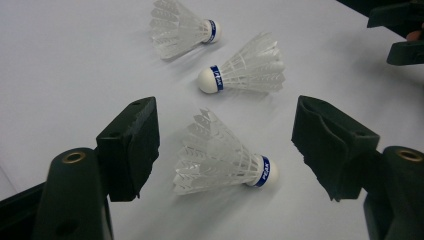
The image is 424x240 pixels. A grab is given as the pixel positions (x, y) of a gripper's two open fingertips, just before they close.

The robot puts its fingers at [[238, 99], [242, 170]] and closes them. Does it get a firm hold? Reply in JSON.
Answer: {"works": false, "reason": "finger_hits_object"}

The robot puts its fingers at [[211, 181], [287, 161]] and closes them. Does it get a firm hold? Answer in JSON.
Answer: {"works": false, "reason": "finger_hits_object"}

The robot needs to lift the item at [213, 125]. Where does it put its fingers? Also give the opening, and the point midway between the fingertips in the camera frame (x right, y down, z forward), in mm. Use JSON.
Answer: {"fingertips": [[210, 105], [218, 208]], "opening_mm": 86, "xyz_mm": [1, 23, 169]}

